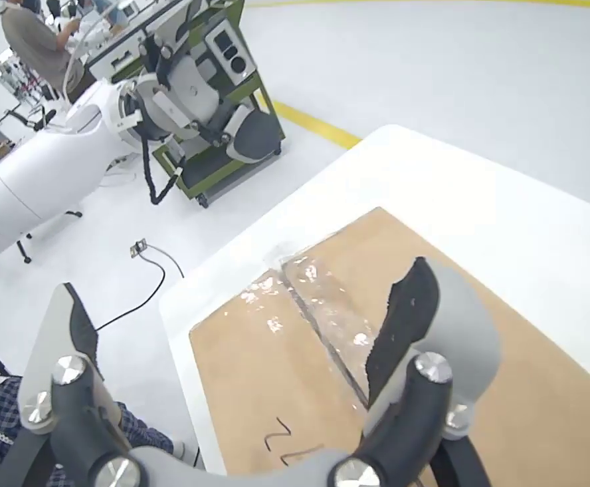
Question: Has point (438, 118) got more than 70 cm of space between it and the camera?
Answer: yes

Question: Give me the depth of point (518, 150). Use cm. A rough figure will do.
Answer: about 136 cm

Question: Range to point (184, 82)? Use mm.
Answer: about 295 mm

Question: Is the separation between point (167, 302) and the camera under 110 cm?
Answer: yes

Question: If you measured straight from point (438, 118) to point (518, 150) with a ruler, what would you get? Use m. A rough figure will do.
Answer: about 0.43 m

